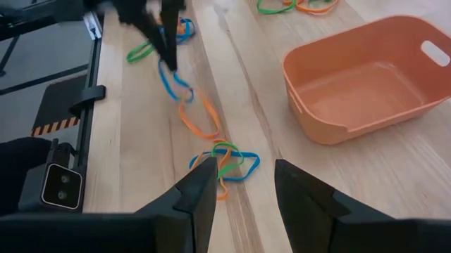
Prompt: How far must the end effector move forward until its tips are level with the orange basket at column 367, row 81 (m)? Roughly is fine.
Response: 0.18 m

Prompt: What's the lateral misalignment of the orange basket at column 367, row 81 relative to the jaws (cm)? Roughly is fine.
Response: Right by 16 cm

